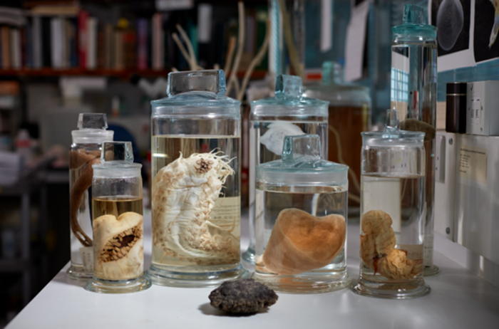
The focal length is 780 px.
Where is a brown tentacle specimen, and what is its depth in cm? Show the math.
Location: (80, 189)
Endpoints: (81, 243), (83, 150)
Size in pixels = sqrt((83 - 81)^2 + (243 - 150)^2) = 93 px
Physical size ≈ 12.7 cm
Distance from the camera = focal length * physical size / size in pixels = 780 * 12.7 / 93 = 106.5 cm
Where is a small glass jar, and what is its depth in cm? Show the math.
Location: (197, 183)
Endpoints: (194, 285), (197, 72)
Size in pixels = sqrt((197 - 194)^2 + (285 - 72)^2) = 213 px
Physical size ≈ 28.2 cm
Distance from the camera = focal length * physical size / size in pixels = 780 * 28.2 / 213 = 103.3 cm
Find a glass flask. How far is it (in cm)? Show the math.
Location: (418, 100)
Endpoints: (408, 4), (433, 273)
Size in pixels = sqrt((433 - 408)^2 + (273 - 4)^2) = 270 px
Physical size ≈ 37.3 cm
Distance from the camera = focal length * physical size / size in pixels = 780 * 37.3 / 270 = 107.8 cm
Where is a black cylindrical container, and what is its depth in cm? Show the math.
Location: (456, 107)
Endpoints: (455, 132), (456, 82)
Size in pixels = sqrt((456 - 455)^2 + (132 - 82)^2) = 50 px
Physical size ≈ 7.1 cm
Distance from the camera = focal length * physical size / size in pixels = 780 * 7.1 / 50 = 110.8 cm
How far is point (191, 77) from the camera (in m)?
1.046
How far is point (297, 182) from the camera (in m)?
0.982
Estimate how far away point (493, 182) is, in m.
1.023
